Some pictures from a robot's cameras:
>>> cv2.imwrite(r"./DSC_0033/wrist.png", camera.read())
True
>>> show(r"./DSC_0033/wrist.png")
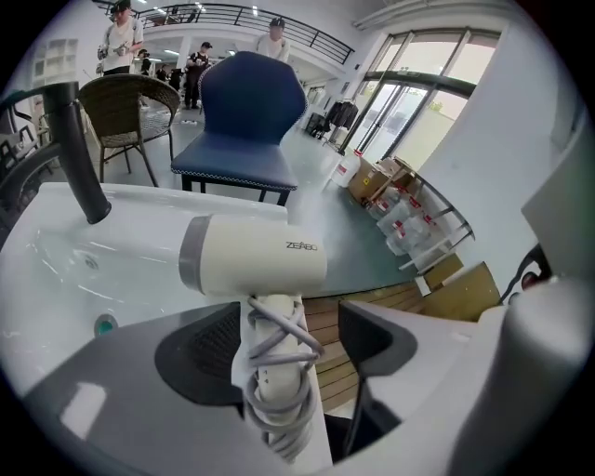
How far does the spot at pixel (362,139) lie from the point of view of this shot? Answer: ~2.79 m.
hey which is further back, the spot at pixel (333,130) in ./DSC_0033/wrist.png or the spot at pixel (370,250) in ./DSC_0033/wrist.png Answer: The spot at pixel (333,130) in ./DSC_0033/wrist.png.
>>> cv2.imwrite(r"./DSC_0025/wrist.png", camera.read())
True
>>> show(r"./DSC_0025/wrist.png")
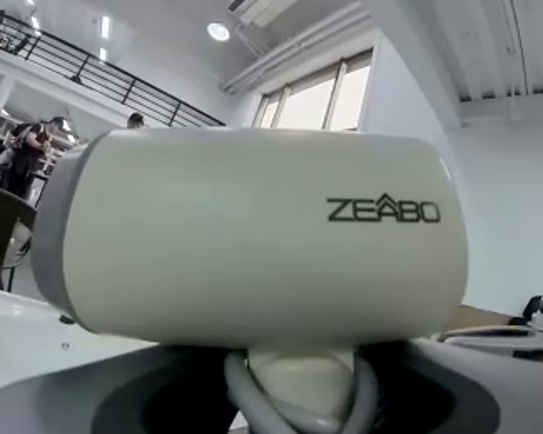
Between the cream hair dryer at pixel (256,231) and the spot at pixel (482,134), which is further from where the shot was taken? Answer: The spot at pixel (482,134).
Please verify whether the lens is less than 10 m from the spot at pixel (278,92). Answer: Yep.
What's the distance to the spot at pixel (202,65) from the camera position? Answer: ~6.05 m.
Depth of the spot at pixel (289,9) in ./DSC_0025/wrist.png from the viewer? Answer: ~4.27 m.
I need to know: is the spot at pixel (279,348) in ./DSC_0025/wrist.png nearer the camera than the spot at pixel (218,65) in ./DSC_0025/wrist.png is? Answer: Yep.
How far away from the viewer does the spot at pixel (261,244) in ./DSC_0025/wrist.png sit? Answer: ~0.06 m.
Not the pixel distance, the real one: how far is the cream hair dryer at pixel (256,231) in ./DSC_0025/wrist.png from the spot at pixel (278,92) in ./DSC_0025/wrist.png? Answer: ~6.46 m.
